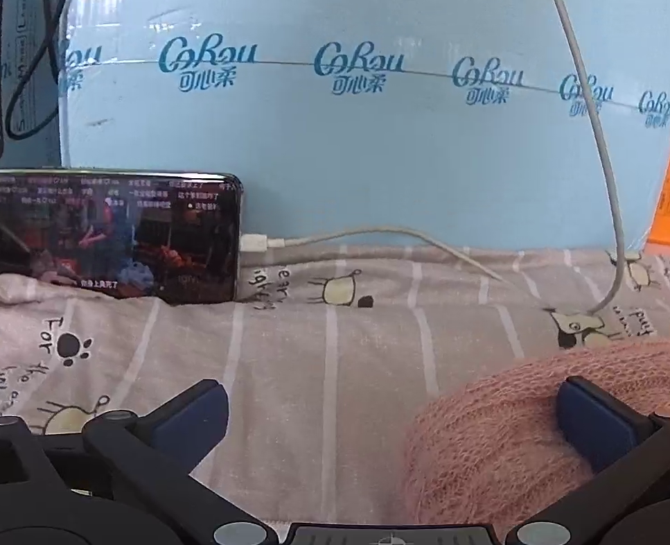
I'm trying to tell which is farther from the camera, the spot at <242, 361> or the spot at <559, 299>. The spot at <559, 299>, it's more distant.
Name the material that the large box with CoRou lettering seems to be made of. Cardboard
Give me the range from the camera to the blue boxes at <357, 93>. About 289 millimeters from the camera.
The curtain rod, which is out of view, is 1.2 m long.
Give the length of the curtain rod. 1.2 m
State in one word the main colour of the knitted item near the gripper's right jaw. Pink
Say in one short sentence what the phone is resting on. The phone is resting on the striped fabric with printed animals.
